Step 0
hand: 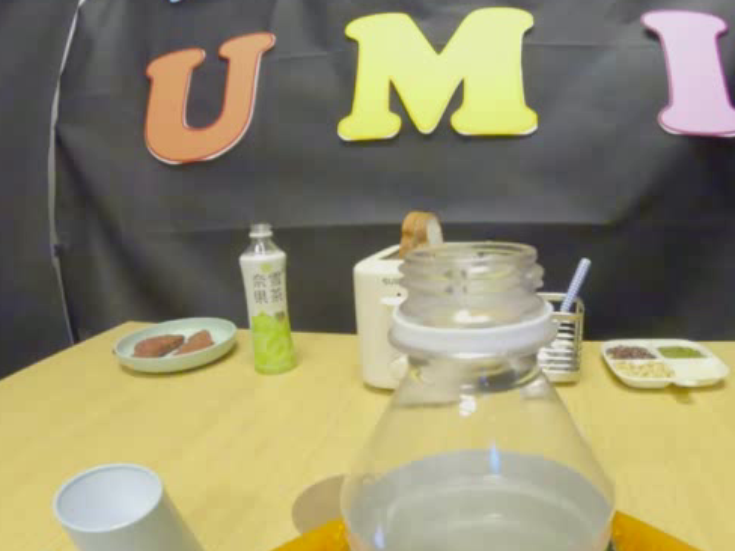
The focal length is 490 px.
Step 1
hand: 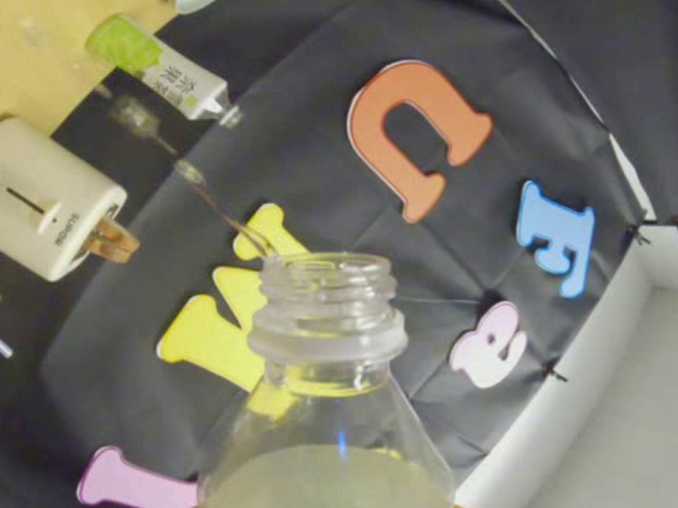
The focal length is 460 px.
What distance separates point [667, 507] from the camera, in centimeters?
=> 109.5
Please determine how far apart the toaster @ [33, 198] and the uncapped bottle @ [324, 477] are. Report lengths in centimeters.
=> 41.4
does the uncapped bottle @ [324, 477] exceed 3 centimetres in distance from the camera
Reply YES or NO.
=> YES
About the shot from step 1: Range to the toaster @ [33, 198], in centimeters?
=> 36.0
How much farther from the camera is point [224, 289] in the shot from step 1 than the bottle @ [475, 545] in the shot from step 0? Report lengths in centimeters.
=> 68.7
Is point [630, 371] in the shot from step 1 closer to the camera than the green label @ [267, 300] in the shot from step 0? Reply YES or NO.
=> NO
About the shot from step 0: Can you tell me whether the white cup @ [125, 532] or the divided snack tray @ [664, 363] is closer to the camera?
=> white cup
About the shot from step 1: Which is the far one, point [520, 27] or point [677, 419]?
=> point [677, 419]
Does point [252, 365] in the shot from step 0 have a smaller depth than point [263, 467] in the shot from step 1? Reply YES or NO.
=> NO
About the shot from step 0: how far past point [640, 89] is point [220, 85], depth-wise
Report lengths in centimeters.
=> 22.1
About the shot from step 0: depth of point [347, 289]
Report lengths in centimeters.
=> 84.2
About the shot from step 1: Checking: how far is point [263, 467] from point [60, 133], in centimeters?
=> 71.1
